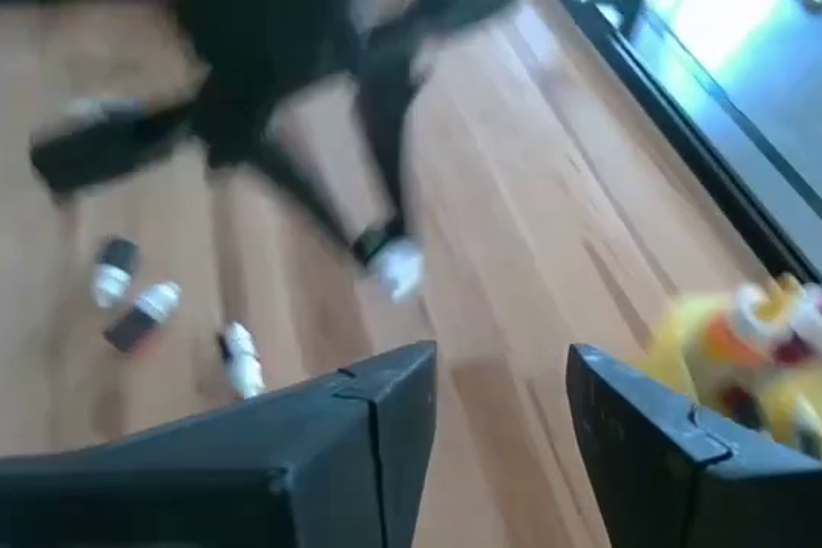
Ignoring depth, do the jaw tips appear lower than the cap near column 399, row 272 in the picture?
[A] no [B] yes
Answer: B
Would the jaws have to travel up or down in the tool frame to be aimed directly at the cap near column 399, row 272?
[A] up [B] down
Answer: B
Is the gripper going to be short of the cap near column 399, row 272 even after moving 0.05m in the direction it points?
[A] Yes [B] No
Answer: A
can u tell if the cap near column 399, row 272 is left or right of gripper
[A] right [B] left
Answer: B
